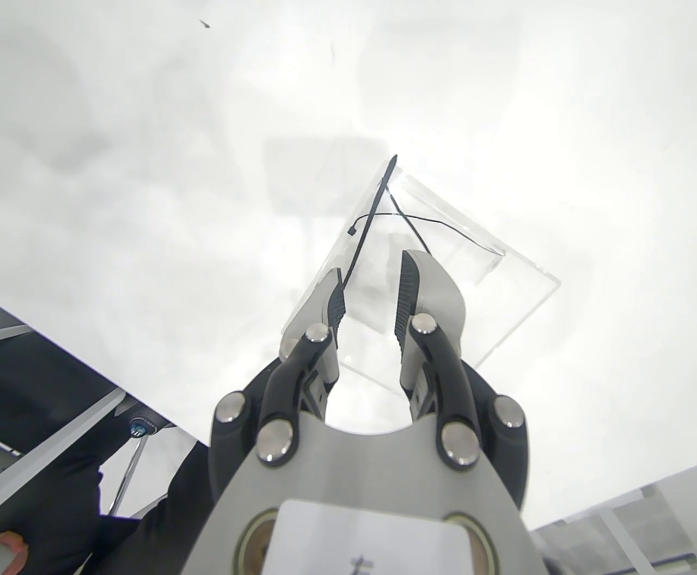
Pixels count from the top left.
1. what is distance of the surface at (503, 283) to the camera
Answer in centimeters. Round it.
15 cm
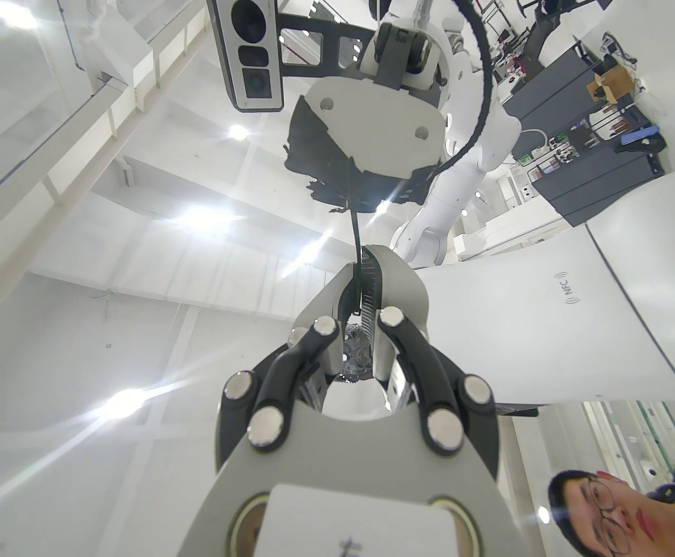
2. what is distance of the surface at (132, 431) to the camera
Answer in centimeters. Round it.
344 cm
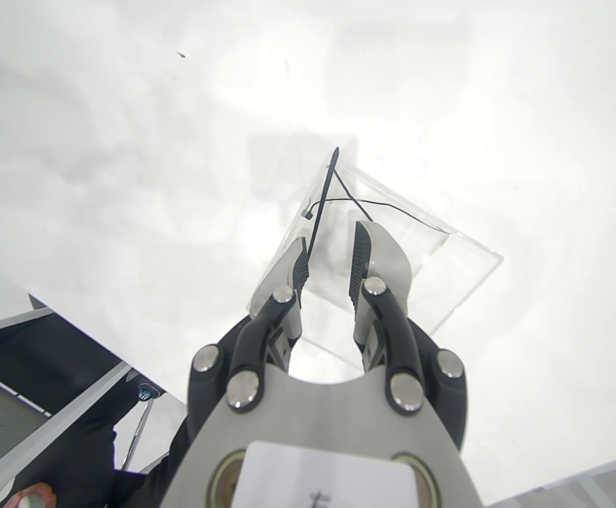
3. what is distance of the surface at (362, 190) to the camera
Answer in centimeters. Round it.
13 cm
